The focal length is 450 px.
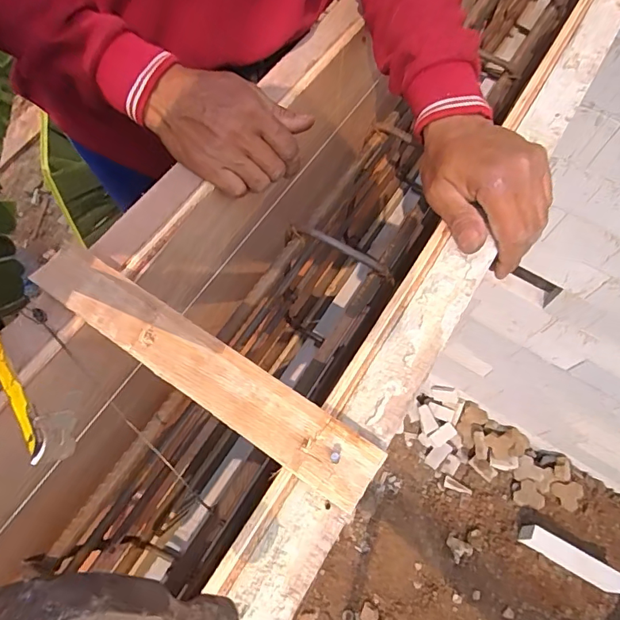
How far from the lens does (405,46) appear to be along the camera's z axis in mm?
385

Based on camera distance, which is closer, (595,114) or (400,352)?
(400,352)

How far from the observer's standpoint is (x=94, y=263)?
1.111 feet

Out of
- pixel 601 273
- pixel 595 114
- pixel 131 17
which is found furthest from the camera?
pixel 601 273

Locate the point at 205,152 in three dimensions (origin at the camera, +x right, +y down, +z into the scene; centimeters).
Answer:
(-8.6, -13.0, 37.3)

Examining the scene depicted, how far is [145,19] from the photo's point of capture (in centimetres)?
37.3

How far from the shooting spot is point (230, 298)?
21.11 inches

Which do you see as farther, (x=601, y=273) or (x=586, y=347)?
(x=586, y=347)

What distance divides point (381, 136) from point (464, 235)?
0.665 ft

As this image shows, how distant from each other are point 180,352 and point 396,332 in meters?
0.150

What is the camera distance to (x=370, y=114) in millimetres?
633

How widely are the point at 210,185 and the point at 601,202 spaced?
1.599 meters

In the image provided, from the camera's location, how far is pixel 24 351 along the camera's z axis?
0.326 m

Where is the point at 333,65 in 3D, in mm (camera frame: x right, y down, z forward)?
(25, -256, 474)

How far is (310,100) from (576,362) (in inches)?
89.15

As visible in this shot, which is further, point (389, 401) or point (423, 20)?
point (423, 20)

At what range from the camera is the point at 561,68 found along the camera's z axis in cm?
43.7

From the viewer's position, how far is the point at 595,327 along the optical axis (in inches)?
79.34

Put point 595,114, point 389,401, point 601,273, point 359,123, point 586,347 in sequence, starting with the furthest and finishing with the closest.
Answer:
point 586,347
point 601,273
point 595,114
point 359,123
point 389,401

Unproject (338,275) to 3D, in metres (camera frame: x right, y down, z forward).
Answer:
(0.044, -0.054, 0.705)

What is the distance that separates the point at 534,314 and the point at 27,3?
2.261 meters

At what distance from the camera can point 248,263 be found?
53.4 cm

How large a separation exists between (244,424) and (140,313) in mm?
109
